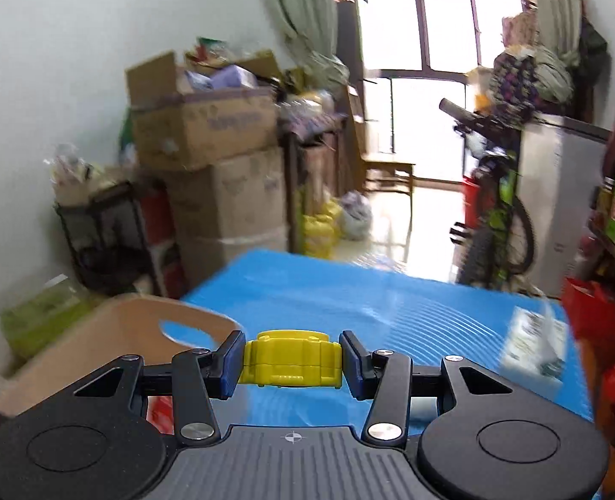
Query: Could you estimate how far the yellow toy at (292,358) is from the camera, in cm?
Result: 12 cm.
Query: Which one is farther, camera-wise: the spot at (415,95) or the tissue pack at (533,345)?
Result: The spot at (415,95).
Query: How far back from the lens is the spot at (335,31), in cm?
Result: 154 cm.
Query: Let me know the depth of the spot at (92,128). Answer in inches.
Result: 41 in.
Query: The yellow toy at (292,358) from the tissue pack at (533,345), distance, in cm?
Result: 35 cm.
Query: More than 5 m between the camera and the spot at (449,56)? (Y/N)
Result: N.
